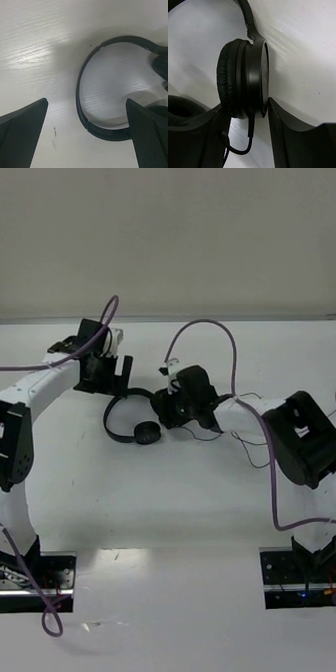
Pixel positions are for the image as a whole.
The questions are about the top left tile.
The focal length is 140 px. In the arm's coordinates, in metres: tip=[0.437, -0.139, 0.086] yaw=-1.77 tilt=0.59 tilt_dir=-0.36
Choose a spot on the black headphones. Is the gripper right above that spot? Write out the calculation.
Black headphones: at (77, 91)
Going straight down, the gripper lands at: (82, 82)
Offset right in the image ≈ -0.008 m
Offset up in the image ≈ -0.016 m
Image right, in the arm's axes = (cos(yaw), sin(yaw)) = (cos(-1.77), sin(-1.77)) = (-0.198, -0.980)
Image up, in the arm's axes = (-sin(yaw), cos(yaw)) = (0.980, -0.198)
Move = offset right × image right + offset up × image up = -0.008 × (-0.198, -0.980) + (-0.016) × (0.980, -0.198) = (-0.014, 0.011) m
New position = tip + move = (0.437, -0.139) + (-0.014, 0.011) = (0.423, -0.128) m
Length of the move = √((-0.014)² + 0.011²) = 0.018 m
Lined up (within 0.02 m)? 0.018 < 0.02, so yes
